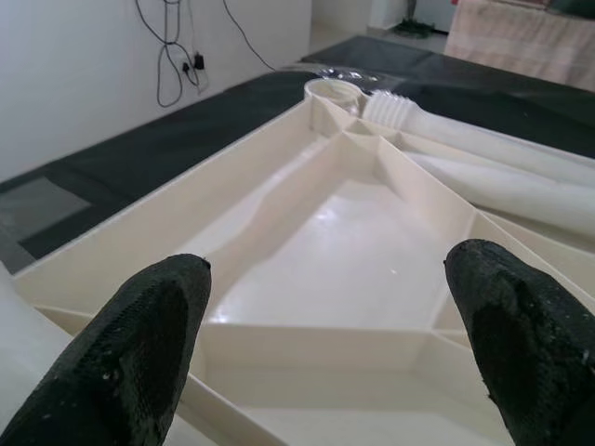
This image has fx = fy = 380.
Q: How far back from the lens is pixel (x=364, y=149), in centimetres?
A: 31.4 centimetres
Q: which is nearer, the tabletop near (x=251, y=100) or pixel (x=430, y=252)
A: pixel (x=430, y=252)
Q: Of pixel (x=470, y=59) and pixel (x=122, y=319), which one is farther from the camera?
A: pixel (x=470, y=59)
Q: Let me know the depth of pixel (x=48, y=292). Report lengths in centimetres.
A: 17.8 centimetres
